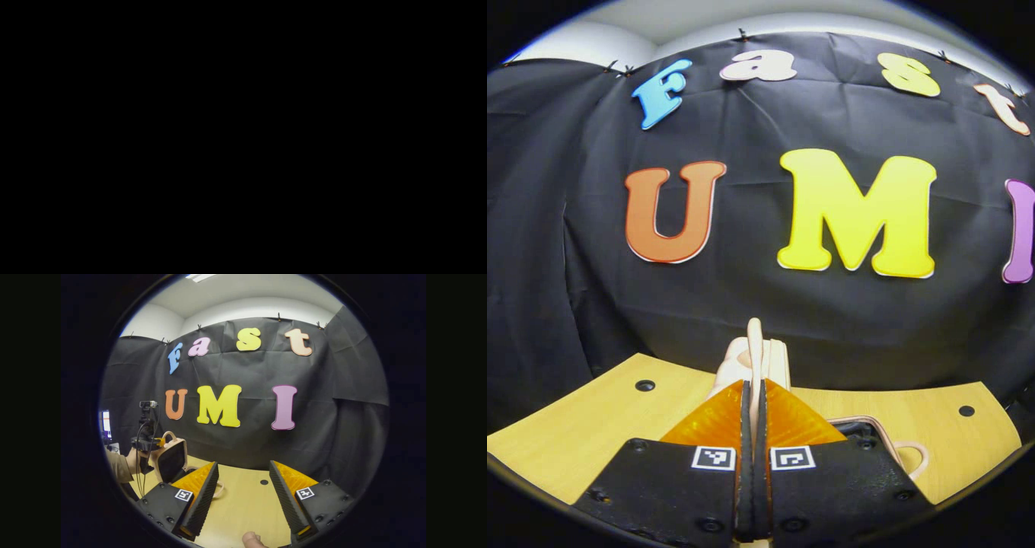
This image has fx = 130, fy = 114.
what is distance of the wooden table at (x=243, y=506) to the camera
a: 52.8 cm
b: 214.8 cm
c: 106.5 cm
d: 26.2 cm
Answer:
a
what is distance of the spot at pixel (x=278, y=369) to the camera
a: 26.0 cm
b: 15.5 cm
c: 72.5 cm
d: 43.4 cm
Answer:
c
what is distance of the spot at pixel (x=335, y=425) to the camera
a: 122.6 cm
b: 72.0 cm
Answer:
b
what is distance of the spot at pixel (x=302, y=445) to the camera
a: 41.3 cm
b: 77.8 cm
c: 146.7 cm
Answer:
b
